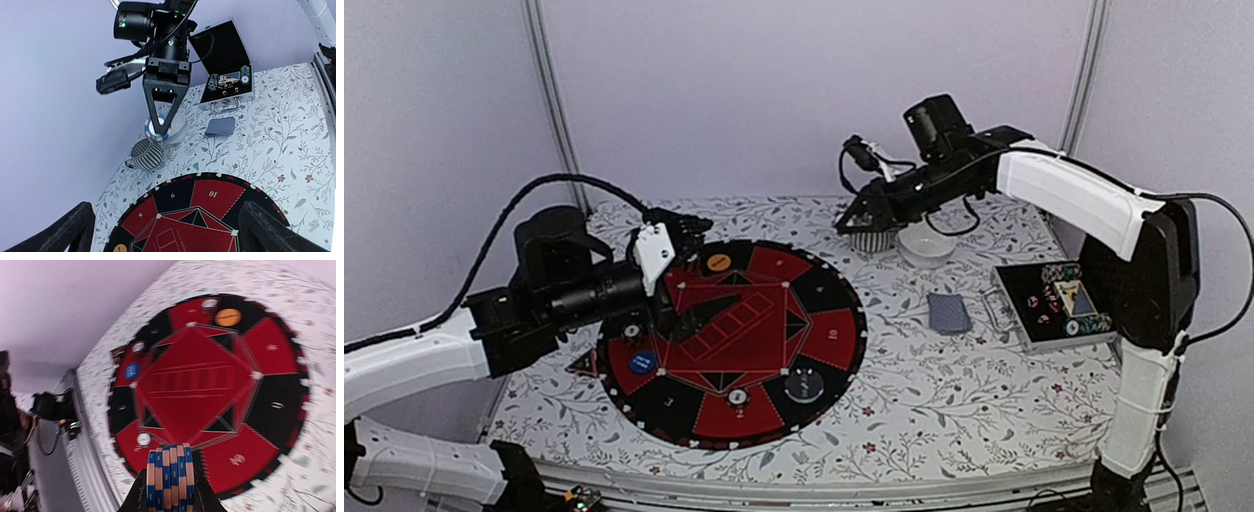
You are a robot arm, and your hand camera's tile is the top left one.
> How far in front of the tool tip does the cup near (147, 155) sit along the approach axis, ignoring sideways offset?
Around 37.8 centimeters.
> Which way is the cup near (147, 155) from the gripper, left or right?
Left.
